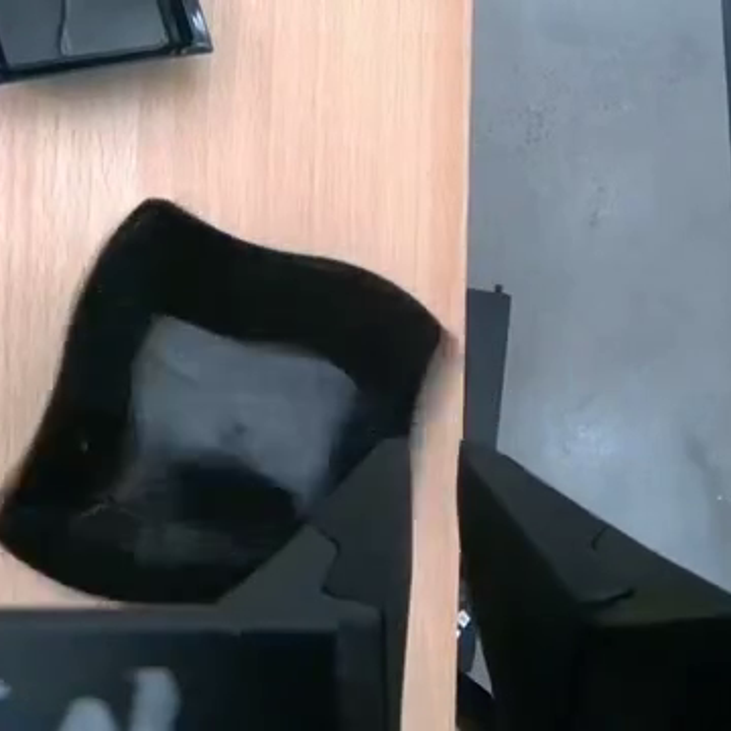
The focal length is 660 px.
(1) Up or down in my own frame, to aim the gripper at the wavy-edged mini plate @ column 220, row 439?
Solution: Down.
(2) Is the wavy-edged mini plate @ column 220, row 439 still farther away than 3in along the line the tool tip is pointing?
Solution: Yes.
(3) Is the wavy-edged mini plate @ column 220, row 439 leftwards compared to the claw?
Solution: Yes.
